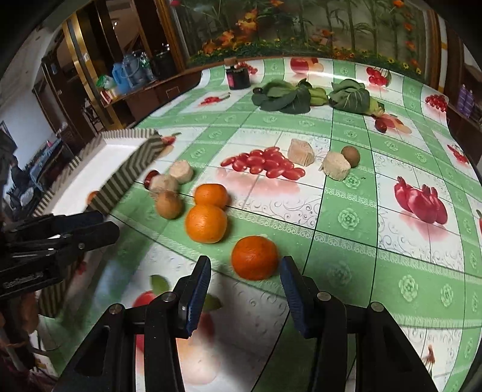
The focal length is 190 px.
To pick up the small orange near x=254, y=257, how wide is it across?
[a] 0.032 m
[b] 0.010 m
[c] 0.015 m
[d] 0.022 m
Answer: [a] 0.032 m
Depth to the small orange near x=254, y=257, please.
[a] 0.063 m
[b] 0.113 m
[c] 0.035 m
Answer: [b] 0.113 m
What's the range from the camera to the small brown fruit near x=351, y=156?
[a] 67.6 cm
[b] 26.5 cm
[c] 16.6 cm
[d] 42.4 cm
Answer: [c] 16.6 cm
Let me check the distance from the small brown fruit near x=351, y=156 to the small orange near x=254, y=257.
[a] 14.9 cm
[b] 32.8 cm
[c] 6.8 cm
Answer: [a] 14.9 cm
